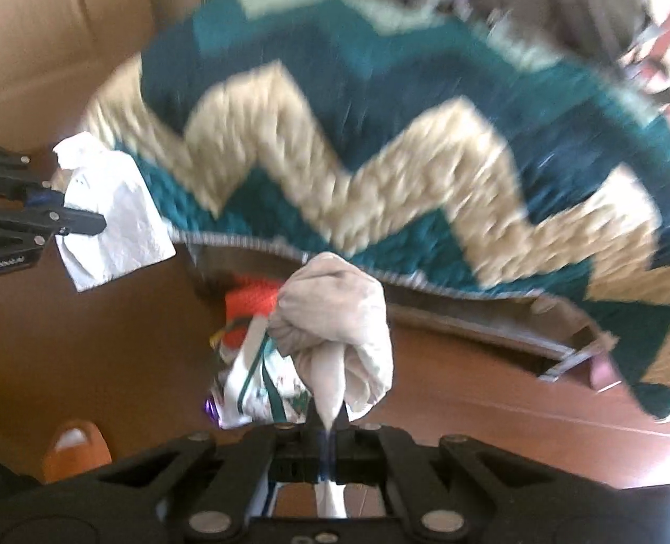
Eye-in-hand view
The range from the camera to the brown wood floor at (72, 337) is 0.548m.
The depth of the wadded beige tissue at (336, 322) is 0.115m.
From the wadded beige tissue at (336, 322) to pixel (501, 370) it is 0.520m.
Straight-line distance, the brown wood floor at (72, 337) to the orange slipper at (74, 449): 0.204m.
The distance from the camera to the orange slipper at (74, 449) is 0.416m.
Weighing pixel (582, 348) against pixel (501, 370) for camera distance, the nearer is pixel (582, 348).
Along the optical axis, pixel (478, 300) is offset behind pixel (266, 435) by 0.397m.
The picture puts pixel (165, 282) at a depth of 0.605m.
